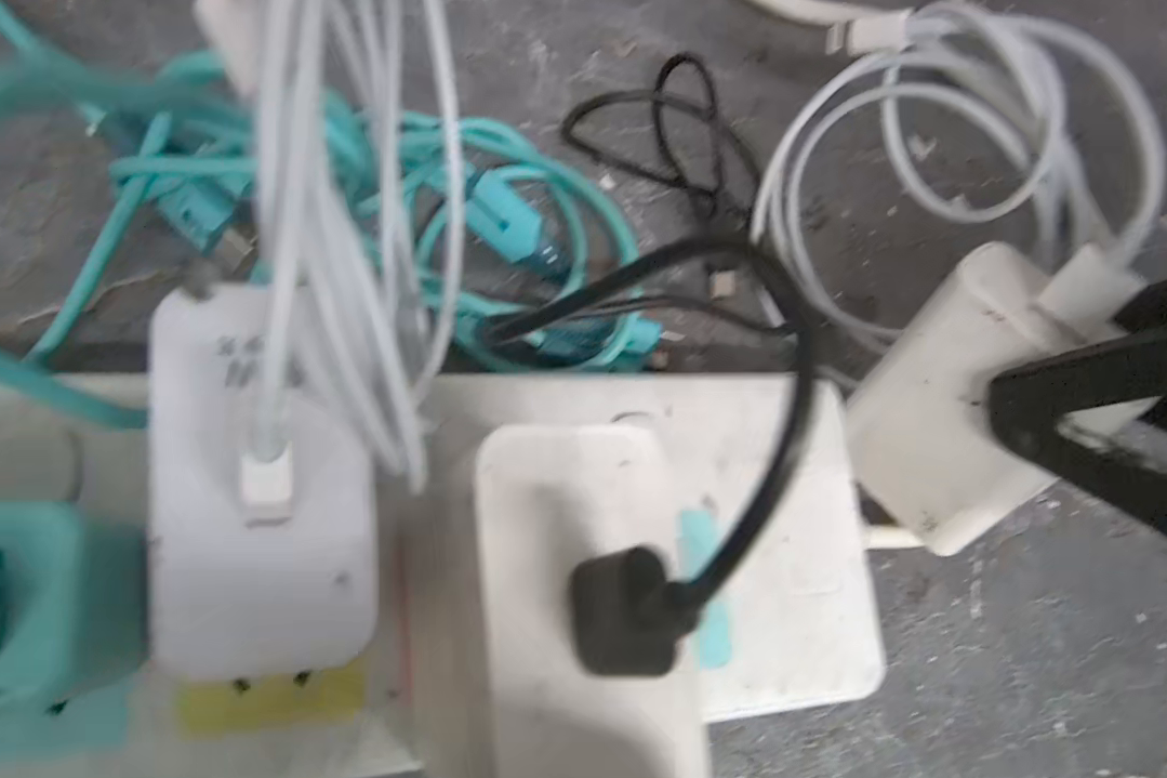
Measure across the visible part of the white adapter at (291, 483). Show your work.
Actual size ≈ 2.9 cm
Endpoints: (149, 483), (374, 483)
Apparent size = 374 - 149 = 225 px
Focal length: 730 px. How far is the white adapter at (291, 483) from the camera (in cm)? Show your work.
Distance = focal length × actual size / apparent size = 730 × 2.9 / 225 = 9.4 cm
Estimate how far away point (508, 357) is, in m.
0.197
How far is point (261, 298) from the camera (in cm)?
10.4
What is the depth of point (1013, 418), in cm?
15.7
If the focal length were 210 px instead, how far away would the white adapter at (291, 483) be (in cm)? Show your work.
Distance = focal length × actual size / apparent size = 210 × 2.9 / 225 = 2.7 cm
